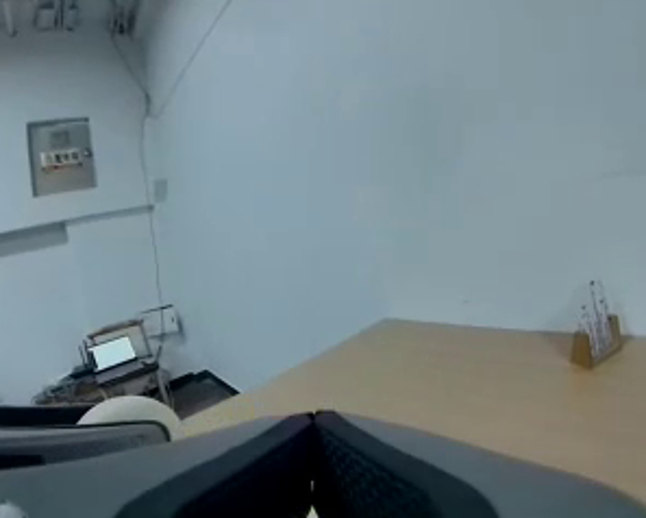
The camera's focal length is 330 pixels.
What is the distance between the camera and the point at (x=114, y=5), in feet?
5.6 feet

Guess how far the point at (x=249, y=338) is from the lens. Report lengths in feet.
5.1 feet

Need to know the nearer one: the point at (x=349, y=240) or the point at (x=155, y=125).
the point at (x=349, y=240)

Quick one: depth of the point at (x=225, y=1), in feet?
3.7 feet

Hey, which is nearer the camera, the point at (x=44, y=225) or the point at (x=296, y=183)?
the point at (x=296, y=183)

